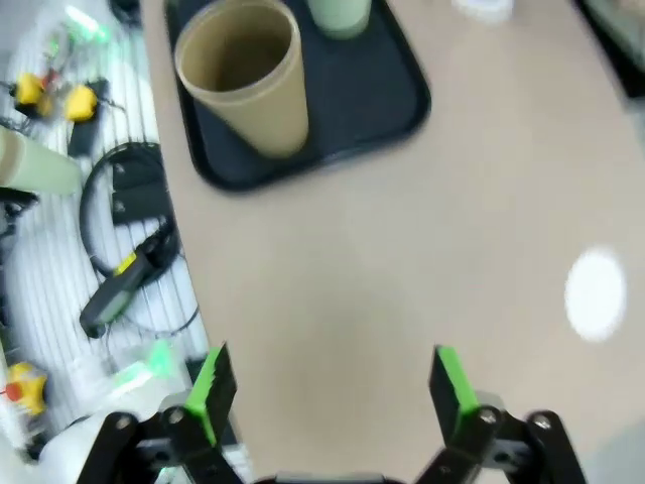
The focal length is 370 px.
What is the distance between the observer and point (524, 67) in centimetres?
34.8

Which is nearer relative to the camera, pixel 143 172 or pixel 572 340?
pixel 572 340

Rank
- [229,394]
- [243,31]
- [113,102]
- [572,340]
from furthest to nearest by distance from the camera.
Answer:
1. [113,102]
2. [572,340]
3. [243,31]
4. [229,394]

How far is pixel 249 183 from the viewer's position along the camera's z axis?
14.29 inches

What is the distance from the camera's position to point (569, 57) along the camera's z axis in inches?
13.48

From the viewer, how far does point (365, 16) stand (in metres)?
0.34

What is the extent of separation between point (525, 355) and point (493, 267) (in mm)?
107

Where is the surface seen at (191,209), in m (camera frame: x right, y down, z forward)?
(-0.143, -0.046, 0.374)

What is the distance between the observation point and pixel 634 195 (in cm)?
33.5

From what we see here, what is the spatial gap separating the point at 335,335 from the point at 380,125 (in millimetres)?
221

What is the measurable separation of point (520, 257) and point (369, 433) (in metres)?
0.25

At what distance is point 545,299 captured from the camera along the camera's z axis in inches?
13.54

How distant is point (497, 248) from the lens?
0.35m

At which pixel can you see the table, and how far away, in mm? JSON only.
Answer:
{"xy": [404, 253], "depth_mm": 357}

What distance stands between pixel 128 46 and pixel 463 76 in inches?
23.21

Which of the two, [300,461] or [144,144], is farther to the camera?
[144,144]

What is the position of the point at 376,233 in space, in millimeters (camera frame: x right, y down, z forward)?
(53, -18, 360)

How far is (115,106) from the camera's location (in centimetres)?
53.6
